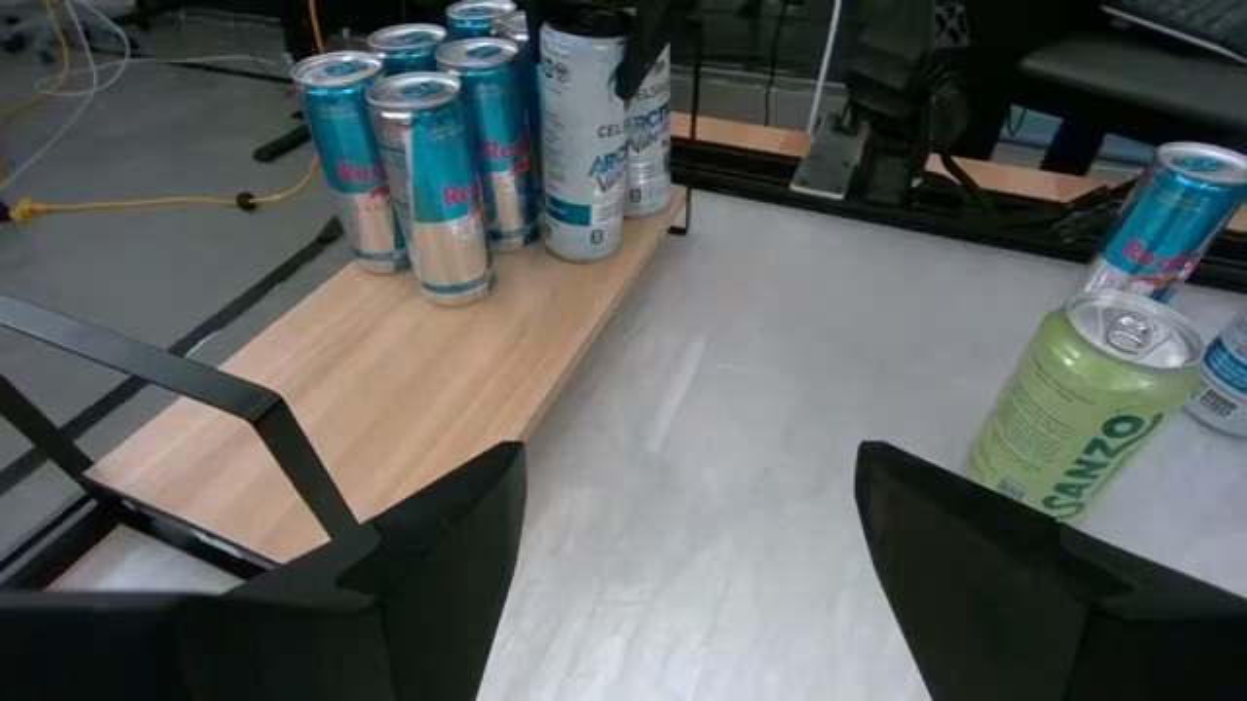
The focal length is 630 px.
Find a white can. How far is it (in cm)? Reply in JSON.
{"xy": [577, 51], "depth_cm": 34.9}
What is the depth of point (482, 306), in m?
0.406
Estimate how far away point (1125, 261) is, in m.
0.404
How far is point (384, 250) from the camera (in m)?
0.415
